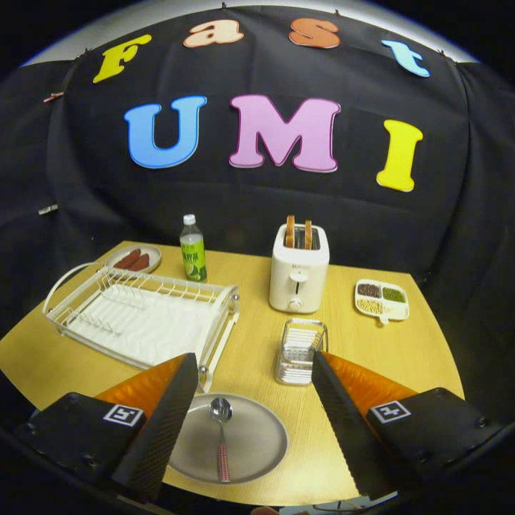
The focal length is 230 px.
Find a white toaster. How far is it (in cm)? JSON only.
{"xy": [299, 270], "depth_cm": 45.9}
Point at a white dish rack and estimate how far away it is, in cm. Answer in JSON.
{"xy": [143, 314], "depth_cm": 49.5}
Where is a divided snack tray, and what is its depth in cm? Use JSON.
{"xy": [381, 298], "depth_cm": 53.2}
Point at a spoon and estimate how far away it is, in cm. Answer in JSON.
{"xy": [222, 437], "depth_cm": 25.4}
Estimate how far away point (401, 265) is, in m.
0.82
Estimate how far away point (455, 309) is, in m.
0.66
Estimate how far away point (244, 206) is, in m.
0.76
